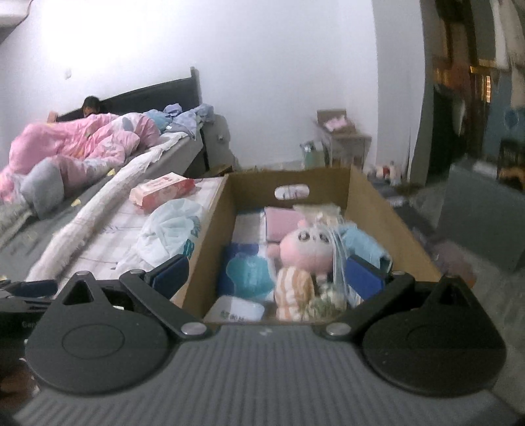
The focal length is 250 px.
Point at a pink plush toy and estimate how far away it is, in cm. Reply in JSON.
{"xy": [305, 252], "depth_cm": 36.0}
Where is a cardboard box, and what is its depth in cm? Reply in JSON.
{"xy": [347, 188], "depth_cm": 54.9}
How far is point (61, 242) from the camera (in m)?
0.43
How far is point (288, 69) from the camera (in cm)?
185.7
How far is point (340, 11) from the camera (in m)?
1.54
